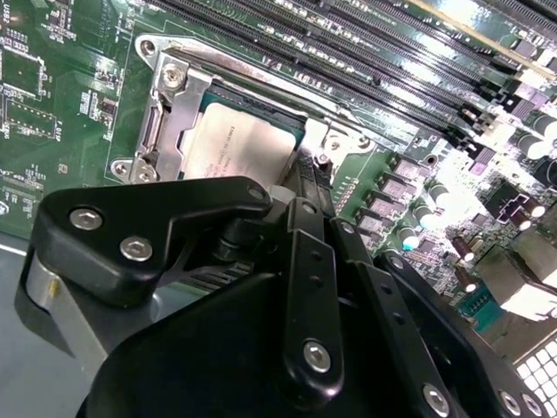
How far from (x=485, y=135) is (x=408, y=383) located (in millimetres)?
106

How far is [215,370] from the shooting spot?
0.06 meters

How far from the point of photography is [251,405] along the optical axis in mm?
58

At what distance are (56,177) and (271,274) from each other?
0.13 metres

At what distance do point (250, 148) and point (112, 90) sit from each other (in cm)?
6.0

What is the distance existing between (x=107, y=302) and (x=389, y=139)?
12.4 cm

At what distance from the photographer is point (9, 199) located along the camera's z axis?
0.17 metres

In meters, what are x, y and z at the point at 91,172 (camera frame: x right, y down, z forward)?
(-0.086, -0.017, 0.162)

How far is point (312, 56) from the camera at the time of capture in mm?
131

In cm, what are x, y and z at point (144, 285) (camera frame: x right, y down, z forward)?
(-2.7, 1.5, 7.0)

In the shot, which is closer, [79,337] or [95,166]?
[79,337]

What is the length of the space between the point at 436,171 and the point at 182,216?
12.0cm

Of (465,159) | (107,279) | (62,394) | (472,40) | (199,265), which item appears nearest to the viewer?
(107,279)

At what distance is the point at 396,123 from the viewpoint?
5.75 inches

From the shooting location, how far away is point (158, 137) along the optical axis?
0.15m

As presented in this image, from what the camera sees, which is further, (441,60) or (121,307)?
(441,60)

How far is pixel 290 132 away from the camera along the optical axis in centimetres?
14.4

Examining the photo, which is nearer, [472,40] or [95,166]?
[472,40]

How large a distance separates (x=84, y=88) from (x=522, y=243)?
21.1 cm

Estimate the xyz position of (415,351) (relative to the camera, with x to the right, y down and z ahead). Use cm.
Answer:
(2.9, 3.0, 7.4)

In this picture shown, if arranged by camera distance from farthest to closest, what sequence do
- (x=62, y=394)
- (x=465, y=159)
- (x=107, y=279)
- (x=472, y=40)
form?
(x=62, y=394), (x=465, y=159), (x=472, y=40), (x=107, y=279)

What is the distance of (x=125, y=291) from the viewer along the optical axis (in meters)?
0.07

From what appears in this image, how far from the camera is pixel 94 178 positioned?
0.16 metres
